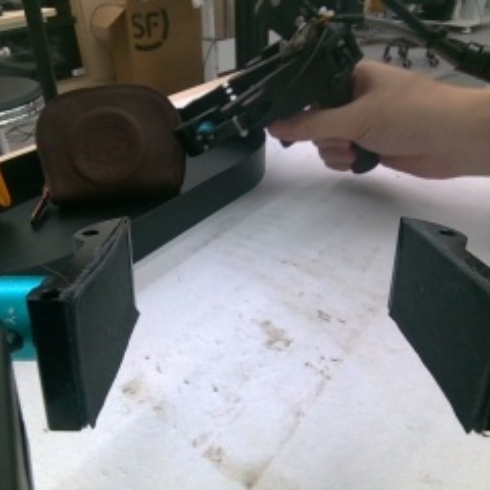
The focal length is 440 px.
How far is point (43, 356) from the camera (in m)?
0.077
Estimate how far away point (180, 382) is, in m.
0.209
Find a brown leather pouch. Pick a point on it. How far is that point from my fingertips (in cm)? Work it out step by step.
Where the fingertips would meet: at (264, 252), depth ≈ 11.2 cm
Brown leather pouch: at (111, 154), depth ≈ 32.0 cm
Forward = object depth − fingertip depth = 32.0 − 11.2 = 20.8 cm
Right of the fingertips ≈ -9.2 cm
Down from the fingertips ≈ -6.8 cm
Straight-line distance = √(forward² + right² + down²) = √(20.8² + (-9.2)² + (-6.8)²) = 23.7 cm
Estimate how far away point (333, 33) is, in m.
0.275
